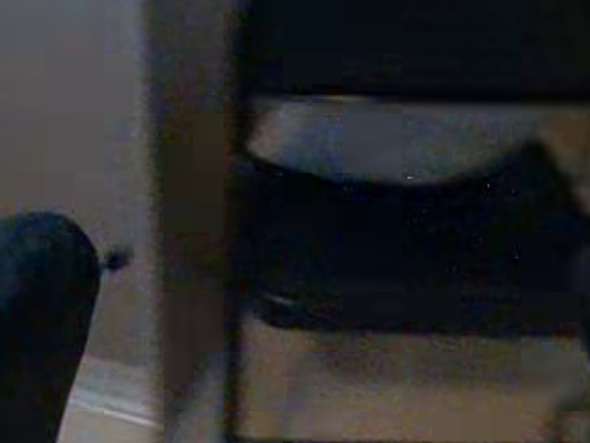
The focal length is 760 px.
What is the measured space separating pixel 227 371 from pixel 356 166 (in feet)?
0.830

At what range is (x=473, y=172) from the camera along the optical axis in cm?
80.5

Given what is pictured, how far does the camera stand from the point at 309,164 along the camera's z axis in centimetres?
80.7

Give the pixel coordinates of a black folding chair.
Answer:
(490, 220)

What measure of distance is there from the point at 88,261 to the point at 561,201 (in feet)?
2.615

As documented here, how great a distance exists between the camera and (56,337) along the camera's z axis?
0.087m

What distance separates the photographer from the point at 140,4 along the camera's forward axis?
0.694 meters

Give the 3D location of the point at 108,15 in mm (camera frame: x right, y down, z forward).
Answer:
(-188, -208, 750)

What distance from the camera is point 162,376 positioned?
0.970 metres

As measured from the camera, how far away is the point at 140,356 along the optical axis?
1006mm

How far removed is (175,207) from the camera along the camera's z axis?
2.771ft

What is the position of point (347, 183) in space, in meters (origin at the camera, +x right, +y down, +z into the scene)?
(0.057, -0.042, 0.825)

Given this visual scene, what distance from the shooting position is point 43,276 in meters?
0.084
